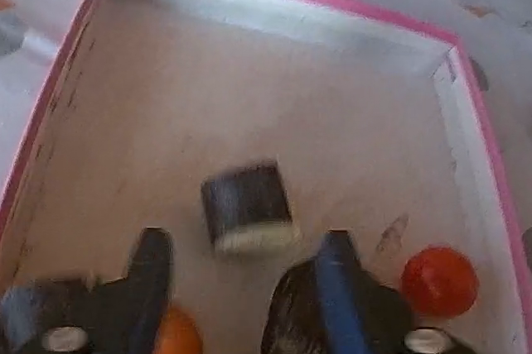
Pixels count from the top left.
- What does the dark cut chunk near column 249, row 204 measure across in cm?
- approximately 2.8cm
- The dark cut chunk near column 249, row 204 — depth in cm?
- approximately 15.8cm
